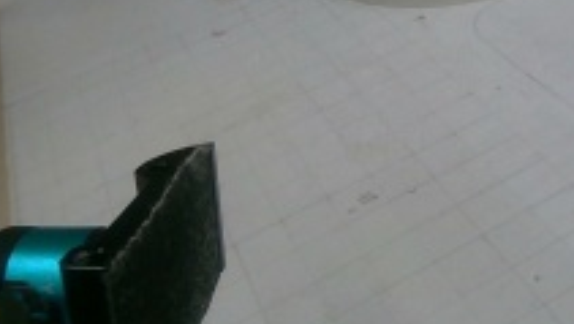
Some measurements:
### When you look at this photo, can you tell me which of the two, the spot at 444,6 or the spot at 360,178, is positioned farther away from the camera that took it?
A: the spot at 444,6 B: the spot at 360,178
A: the spot at 444,6

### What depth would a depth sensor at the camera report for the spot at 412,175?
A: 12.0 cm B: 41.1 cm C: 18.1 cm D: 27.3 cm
D: 27.3 cm

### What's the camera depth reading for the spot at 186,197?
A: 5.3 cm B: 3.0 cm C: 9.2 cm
C: 9.2 cm

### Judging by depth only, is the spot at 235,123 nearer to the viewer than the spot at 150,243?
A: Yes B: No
B: No

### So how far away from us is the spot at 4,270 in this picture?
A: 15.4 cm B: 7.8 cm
B: 7.8 cm

